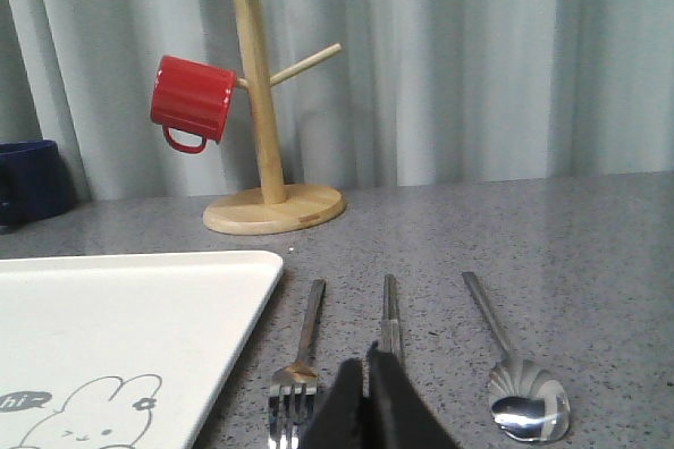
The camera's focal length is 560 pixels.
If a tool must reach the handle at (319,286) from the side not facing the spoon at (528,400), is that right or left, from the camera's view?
left
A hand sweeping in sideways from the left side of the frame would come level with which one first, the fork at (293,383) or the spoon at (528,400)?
the fork
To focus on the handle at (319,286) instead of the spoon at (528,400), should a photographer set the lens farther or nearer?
farther
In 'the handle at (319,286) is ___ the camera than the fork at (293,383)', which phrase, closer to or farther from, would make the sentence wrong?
closer to
